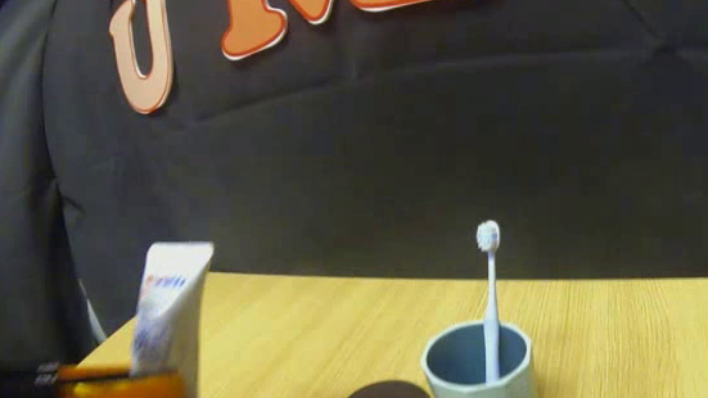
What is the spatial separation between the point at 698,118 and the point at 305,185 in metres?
0.495

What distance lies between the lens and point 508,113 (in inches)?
15.51

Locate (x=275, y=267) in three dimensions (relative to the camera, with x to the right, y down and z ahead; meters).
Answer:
(-0.143, 0.128, 0.713)

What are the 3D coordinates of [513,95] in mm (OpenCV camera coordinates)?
(151, -123, 383)

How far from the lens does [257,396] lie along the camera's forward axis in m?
0.416

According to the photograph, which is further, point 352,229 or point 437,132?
point 352,229

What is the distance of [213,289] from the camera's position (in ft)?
2.502

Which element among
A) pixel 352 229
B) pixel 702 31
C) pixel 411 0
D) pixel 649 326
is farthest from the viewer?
pixel 352 229

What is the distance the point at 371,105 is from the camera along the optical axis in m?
0.474

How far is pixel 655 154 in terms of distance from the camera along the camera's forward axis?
1.071 ft

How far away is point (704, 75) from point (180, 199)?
0.794m

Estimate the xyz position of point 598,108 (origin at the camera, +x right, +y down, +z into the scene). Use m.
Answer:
(0.226, -0.109, 0.341)

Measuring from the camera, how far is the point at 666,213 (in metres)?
0.344

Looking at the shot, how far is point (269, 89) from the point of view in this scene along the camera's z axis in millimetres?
544

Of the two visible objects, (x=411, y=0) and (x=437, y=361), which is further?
(x=411, y=0)

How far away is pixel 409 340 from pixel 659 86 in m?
0.406

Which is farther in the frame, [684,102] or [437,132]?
[437,132]

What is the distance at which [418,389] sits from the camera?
35.4 cm

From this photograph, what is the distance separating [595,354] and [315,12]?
0.531 m

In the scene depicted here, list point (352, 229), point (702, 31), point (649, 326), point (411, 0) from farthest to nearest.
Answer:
point (352, 229) > point (411, 0) > point (649, 326) > point (702, 31)

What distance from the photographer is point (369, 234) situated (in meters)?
0.568

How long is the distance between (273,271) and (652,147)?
0.625 metres

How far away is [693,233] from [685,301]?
0.300ft
